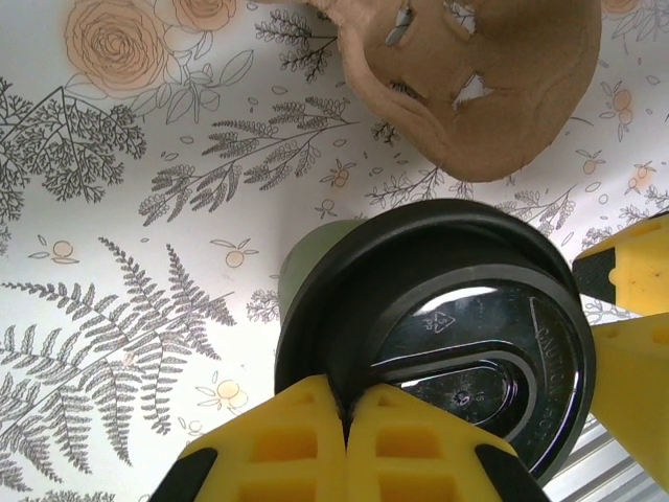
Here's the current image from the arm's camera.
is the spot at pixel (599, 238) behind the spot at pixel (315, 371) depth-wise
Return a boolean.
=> True
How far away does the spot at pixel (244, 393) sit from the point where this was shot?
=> About 208 mm.
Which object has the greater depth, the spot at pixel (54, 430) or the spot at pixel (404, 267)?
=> The spot at pixel (54, 430).
